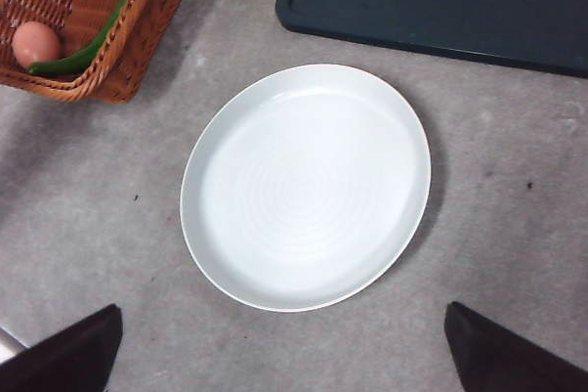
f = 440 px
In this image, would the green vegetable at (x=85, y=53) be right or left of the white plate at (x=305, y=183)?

left

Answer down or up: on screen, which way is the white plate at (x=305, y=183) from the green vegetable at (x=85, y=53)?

down

